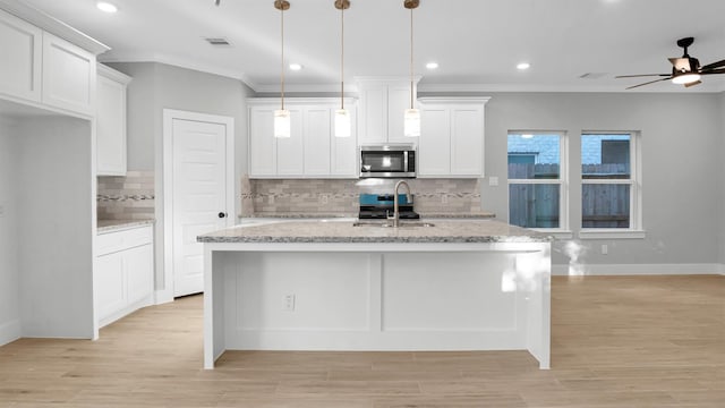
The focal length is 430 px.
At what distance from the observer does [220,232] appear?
111 inches

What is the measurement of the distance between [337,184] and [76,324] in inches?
128

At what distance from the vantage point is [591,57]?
14.9 feet

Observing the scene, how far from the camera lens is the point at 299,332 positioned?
9.84 feet

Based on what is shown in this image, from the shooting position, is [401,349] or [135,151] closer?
[401,349]

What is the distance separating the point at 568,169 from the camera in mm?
5809

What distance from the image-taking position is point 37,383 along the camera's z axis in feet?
8.34

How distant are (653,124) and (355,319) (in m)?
5.19

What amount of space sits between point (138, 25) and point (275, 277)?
99.6 inches

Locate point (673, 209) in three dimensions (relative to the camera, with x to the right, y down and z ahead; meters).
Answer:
(4.18, 0.07, 5.83)

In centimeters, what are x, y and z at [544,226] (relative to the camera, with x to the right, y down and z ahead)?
(249, 30, 593)

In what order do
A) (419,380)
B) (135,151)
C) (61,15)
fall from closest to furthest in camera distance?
(419,380) → (61,15) → (135,151)

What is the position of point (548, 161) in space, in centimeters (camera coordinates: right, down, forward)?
(254, -58, 592)

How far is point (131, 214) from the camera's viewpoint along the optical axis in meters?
4.43

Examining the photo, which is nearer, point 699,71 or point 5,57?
point 5,57

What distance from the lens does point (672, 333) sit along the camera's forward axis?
3424mm

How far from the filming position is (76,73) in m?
3.15

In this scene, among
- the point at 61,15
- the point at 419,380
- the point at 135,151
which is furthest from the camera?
the point at 135,151

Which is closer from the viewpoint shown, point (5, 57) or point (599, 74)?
point (5, 57)

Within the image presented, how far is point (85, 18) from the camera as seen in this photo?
3.55 m

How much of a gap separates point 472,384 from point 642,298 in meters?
3.03

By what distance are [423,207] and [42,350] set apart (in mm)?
4157

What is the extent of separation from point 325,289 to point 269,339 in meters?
0.53
